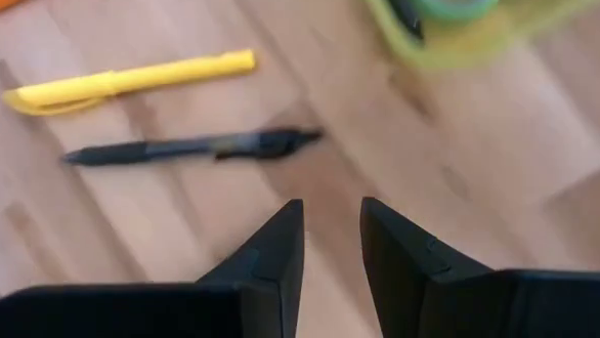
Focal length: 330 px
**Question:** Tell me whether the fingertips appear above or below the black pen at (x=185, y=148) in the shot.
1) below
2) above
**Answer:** 1

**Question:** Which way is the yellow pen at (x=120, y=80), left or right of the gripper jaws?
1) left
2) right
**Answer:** 1

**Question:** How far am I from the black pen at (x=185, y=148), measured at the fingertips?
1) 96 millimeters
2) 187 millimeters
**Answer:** 1

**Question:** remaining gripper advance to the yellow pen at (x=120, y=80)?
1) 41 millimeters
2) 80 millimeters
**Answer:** 2

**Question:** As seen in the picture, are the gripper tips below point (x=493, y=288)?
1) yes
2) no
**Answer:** 2

